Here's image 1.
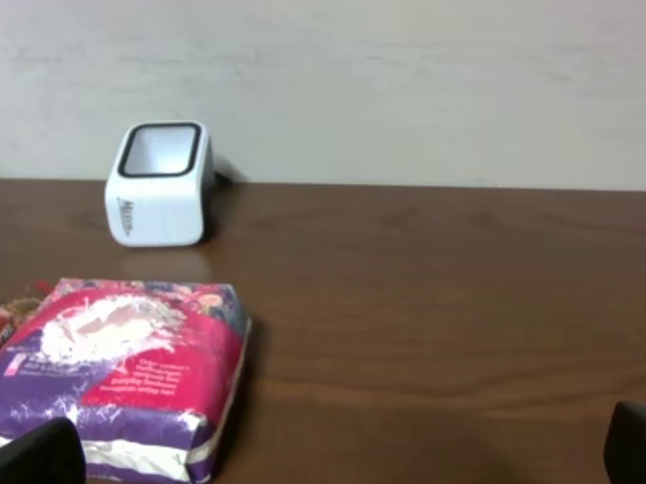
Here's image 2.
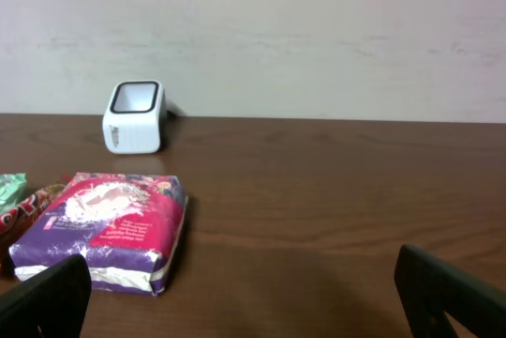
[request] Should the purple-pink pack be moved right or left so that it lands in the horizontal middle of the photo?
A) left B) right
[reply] B
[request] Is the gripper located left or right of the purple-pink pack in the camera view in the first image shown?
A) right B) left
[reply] A
